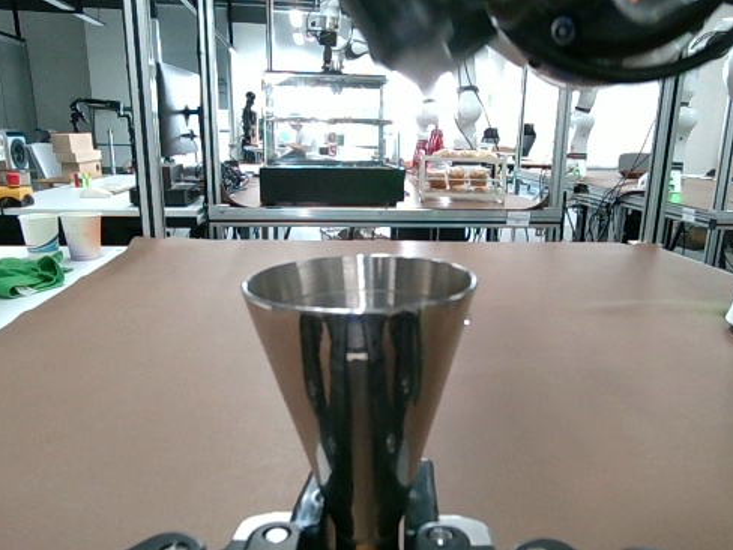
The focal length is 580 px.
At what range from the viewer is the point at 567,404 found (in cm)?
54.7

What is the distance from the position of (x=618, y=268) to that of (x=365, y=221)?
38.00 inches

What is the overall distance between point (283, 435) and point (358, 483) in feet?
1.262

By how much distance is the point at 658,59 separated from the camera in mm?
210

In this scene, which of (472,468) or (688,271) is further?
(688,271)

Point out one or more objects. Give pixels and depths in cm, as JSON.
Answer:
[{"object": "steel cup", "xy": [359, 361], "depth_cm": 10.5}]

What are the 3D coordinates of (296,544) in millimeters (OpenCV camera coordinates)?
(-14, 54, 115)

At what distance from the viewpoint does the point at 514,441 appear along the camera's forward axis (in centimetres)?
48.0

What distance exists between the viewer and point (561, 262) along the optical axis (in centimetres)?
115.8

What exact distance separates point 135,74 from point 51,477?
99.5 centimetres

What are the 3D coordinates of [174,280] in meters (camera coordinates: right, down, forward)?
(-0.314, 0.009, 0.984)

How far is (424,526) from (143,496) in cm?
34.5

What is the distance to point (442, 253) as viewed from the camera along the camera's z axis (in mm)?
1242

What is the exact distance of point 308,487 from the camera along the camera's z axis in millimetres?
144

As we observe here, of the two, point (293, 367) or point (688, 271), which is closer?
point (293, 367)

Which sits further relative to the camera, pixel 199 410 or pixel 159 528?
pixel 199 410

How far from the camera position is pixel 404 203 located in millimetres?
2082

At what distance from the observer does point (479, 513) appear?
0.387 metres
